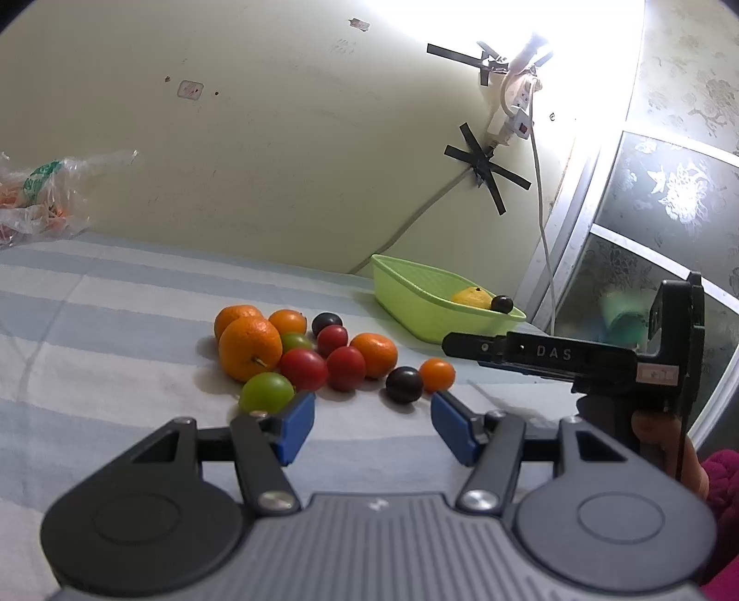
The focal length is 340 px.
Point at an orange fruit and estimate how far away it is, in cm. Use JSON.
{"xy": [250, 347], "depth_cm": 19.3}
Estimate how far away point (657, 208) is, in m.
0.513
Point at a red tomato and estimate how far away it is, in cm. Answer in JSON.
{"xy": [306, 370], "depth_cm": 20.7}
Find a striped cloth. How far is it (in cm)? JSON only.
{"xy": [109, 345], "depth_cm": 17.9}
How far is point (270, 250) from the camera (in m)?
0.493
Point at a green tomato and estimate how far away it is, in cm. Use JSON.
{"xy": [268, 391], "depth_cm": 17.4}
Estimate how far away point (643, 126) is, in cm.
51.4
